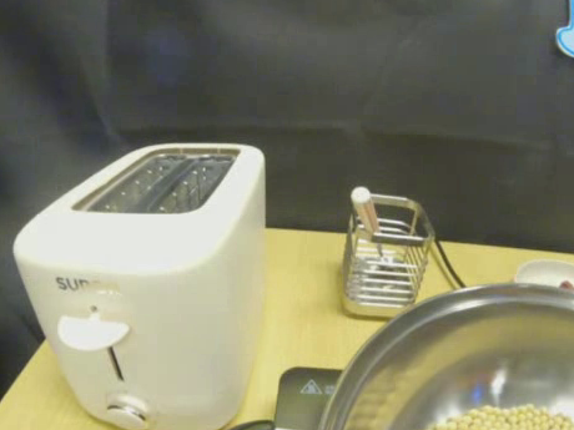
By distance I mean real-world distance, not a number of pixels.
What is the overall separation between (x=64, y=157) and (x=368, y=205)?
46.0cm

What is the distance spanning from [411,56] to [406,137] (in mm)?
128

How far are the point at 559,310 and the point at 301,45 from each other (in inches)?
17.28

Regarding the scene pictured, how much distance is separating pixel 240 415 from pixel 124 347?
0.413ft

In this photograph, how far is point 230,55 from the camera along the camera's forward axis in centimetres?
47.9

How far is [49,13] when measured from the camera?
0.43 metres

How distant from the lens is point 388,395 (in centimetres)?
18.0

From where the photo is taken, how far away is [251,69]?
48.7cm

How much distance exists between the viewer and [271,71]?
48.9 centimetres

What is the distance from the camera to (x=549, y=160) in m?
0.52

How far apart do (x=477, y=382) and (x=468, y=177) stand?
16.00 inches

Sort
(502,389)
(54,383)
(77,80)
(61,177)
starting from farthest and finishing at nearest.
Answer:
(61,177) > (77,80) > (54,383) > (502,389)

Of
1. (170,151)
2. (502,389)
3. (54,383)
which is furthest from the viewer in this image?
(170,151)

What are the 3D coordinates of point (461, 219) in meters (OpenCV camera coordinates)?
(0.266, 0.002, 0.573)

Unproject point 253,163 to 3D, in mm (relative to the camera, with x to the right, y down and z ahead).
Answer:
(-27, -48, 325)

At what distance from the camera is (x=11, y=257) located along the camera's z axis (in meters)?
0.59

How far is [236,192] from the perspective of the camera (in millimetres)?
256

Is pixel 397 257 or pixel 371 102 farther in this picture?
pixel 371 102

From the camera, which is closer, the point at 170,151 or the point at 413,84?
the point at 170,151

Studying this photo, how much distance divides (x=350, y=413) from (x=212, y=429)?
145 millimetres

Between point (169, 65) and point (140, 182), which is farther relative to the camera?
point (169, 65)

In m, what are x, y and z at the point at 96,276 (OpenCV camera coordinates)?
(-0.091, 0.031, 0.173)

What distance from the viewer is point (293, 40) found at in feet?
1.54
